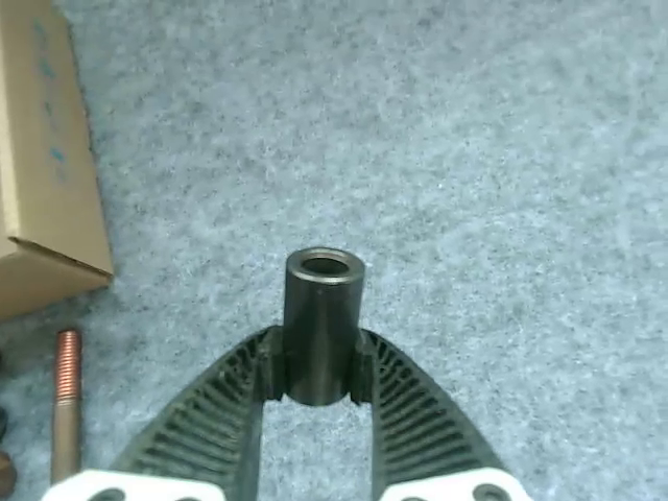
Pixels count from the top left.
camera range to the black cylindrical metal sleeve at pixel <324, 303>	106 mm
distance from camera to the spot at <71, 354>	193 mm
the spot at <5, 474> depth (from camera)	179 mm
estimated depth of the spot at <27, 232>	155 mm
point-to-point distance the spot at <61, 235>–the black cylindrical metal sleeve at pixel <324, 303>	119 mm
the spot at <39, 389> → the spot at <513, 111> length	231 mm
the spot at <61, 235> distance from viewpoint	171 mm
